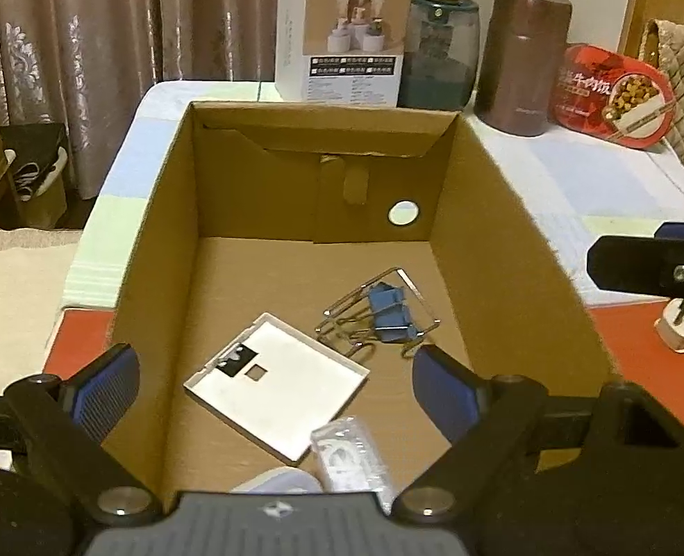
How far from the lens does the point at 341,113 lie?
37.6 cm

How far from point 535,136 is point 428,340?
429mm

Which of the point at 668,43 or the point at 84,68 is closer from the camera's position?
the point at 668,43

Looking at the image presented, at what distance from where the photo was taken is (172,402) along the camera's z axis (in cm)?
31.6

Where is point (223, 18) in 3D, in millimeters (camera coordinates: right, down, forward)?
(-333, -751, 1344)

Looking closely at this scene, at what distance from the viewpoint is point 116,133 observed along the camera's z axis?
1.560 metres

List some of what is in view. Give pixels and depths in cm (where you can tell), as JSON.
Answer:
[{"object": "open cardboard box", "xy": [514, 230], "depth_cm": 30.6}, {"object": "clear plastic packet", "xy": [350, 454]}, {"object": "flat white square case", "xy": [285, 382], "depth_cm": 34.0}, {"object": "white plug adapter", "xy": [683, 329], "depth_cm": 39.1}]

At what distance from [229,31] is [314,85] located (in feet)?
3.110

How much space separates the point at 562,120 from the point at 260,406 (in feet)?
2.046

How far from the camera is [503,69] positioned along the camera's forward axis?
0.629m

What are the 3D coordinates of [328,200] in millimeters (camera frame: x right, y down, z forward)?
(-11, -64, 426)

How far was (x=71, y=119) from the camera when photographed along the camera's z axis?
149.9 centimetres

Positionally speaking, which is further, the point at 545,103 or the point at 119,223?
the point at 545,103

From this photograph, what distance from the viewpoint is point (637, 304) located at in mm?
440

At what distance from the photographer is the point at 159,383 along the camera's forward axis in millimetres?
281

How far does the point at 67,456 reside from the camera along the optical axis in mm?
68

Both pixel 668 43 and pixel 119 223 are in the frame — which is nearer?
pixel 119 223

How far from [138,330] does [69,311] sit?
174mm
